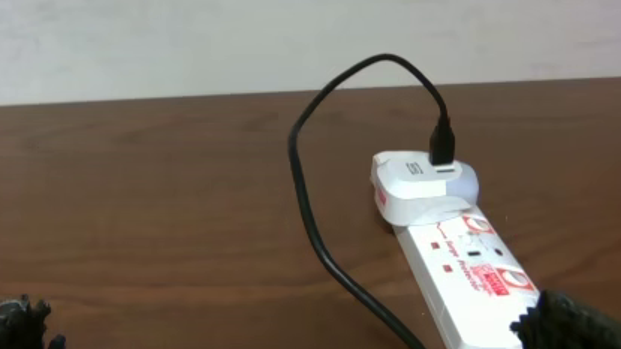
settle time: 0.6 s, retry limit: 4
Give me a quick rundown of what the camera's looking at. A white power strip with red markings lies on a brown wood-look surface, with a white charger fitted at its far end. A black cable loops out of the charger and runs off the bottom of the frame. Dark gripper tips poke in at the lower left and right corners.
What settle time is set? The settle time is 0.6 s.
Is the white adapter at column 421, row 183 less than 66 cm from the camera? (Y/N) Y.
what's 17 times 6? 17 times 6 is 102.
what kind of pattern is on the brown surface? Dark wood grain
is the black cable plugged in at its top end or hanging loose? It's plugged in at that end.
